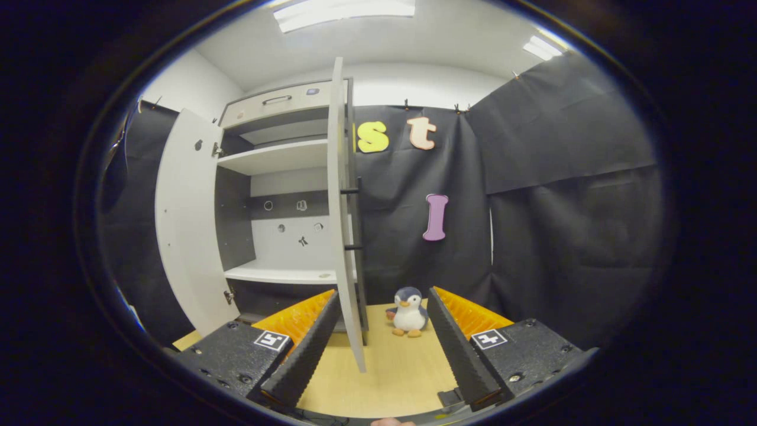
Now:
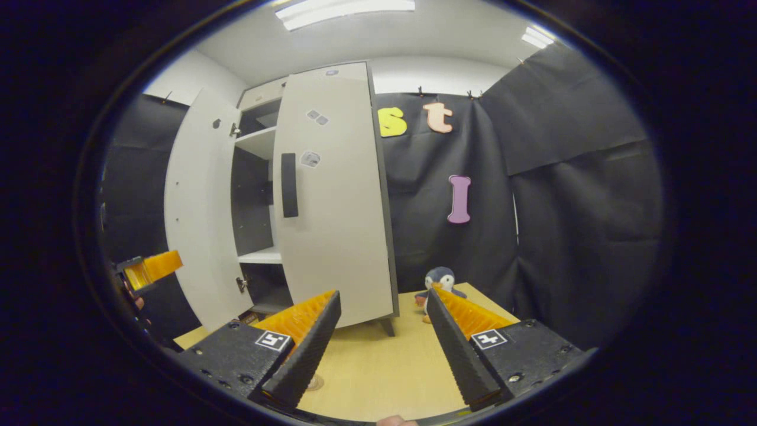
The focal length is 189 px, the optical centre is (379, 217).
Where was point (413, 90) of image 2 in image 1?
[398, 103]
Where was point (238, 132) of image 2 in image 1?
[220, 152]
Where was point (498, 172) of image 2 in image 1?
[477, 191]
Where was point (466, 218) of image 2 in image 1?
[441, 235]
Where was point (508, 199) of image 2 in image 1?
[485, 217]
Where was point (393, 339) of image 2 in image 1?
[365, 348]
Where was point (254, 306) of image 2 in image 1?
[241, 316]
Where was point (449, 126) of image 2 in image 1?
[432, 143]
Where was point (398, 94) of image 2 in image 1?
[384, 106]
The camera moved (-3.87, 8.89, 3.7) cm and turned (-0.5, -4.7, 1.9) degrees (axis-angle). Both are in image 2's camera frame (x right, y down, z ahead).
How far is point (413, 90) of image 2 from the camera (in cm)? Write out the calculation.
In image 1: (398, 103)
Lens distortion: too large to triangulate
Depth: about 100.1 cm
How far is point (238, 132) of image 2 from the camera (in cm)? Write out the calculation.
In image 1: (220, 152)
Lens distortion: too large to triangulate
Depth: about 45.9 cm
